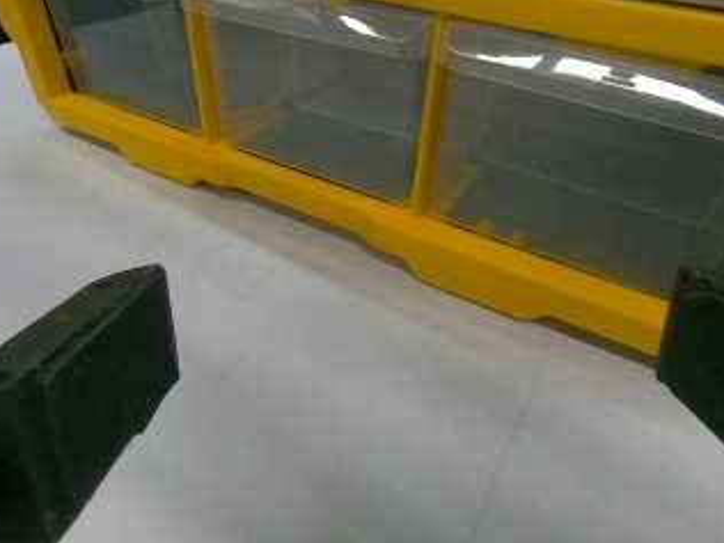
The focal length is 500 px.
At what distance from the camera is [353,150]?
0.220m

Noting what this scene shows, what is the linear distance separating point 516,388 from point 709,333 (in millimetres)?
107

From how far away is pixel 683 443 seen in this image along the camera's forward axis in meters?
0.166

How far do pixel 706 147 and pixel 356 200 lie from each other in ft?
0.438

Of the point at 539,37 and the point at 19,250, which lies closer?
the point at 539,37

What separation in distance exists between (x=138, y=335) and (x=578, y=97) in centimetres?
13.8

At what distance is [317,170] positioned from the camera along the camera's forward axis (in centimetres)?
23.7

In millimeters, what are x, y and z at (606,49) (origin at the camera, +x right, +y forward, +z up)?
(72, 144, 65)

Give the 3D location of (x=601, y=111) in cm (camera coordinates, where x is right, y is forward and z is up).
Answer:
(7.7, 15.7, 5.2)

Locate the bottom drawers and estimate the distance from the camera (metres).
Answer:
(599, 156), 0.165 metres

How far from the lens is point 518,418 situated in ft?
0.564

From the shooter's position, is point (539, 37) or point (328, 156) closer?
point (539, 37)

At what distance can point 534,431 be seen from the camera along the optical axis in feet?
0.551

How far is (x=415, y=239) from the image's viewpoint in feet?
0.692

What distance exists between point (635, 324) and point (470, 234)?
7.1 centimetres

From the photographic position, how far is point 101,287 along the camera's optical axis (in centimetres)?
8.3

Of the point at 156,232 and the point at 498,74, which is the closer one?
the point at 498,74

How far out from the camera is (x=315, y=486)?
152mm
